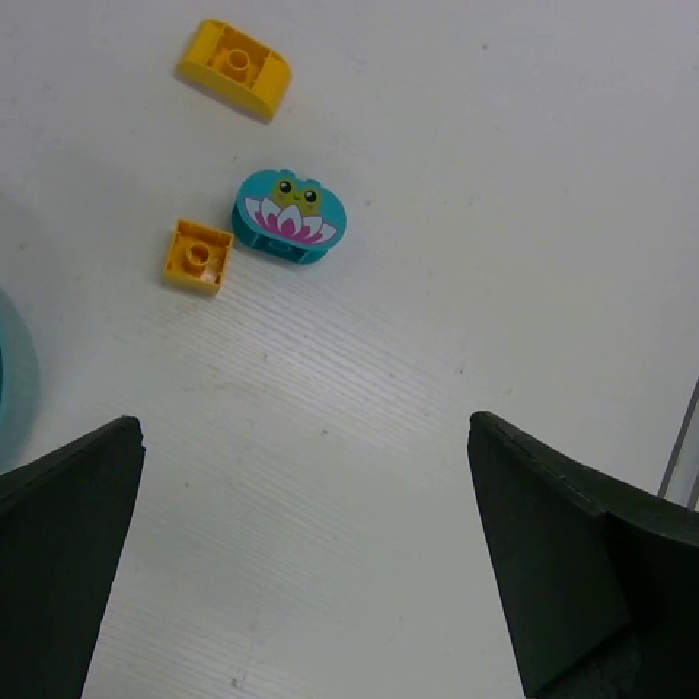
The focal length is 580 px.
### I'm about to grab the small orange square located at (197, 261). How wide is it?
3.2 cm

